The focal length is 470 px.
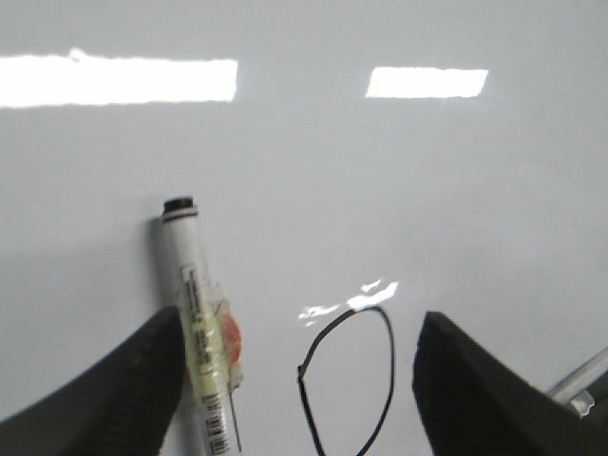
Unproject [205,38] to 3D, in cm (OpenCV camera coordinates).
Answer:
(-4.9, -8.5, 23.5)

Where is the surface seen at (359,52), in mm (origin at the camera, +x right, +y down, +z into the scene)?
(36, -101, 304)

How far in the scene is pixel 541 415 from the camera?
72mm

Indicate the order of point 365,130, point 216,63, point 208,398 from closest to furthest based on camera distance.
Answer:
point 208,398, point 216,63, point 365,130

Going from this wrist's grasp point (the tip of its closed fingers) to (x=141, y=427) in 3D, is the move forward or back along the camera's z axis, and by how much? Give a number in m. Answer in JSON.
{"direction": "back", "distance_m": 0.033}

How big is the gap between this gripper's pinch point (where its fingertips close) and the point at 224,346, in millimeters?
102

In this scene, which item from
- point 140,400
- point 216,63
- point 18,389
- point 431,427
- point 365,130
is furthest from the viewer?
point 365,130

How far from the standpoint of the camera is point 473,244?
1.171 ft

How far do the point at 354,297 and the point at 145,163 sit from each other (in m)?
0.142

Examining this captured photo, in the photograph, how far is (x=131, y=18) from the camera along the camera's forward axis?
0.212m

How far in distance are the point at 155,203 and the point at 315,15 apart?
0.504ft

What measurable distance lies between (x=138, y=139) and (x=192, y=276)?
0.066 m

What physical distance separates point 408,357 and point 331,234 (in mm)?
99

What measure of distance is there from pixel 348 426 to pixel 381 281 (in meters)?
0.085

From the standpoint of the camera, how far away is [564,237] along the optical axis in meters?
0.446

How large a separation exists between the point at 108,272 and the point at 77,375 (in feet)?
0.135

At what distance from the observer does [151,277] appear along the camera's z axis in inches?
8.13

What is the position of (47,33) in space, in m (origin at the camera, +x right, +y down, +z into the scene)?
(-0.103, -0.070, 0.190)

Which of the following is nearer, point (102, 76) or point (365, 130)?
point (102, 76)

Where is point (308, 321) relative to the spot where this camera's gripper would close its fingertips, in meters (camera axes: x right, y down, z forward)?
(0.002, 0.028, 0.139)

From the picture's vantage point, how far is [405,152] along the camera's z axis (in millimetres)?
321

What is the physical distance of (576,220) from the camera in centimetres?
46.5

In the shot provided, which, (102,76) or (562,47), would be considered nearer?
(102,76)

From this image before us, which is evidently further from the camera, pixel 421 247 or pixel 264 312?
pixel 421 247

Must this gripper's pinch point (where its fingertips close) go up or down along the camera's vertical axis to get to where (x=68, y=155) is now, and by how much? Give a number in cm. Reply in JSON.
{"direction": "up", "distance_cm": 5.5}

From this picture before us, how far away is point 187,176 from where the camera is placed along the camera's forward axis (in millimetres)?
222

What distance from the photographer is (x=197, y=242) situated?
0.207m
